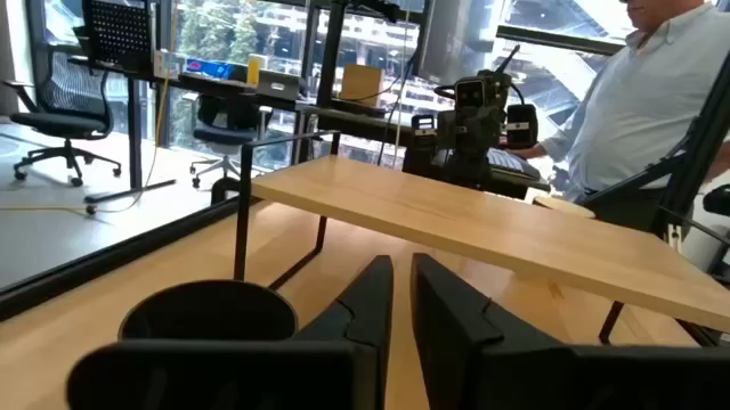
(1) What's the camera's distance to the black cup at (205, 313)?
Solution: 20.6 cm
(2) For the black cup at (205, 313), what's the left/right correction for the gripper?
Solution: Left: 10.1 cm
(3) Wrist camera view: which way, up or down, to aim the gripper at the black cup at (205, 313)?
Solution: Down
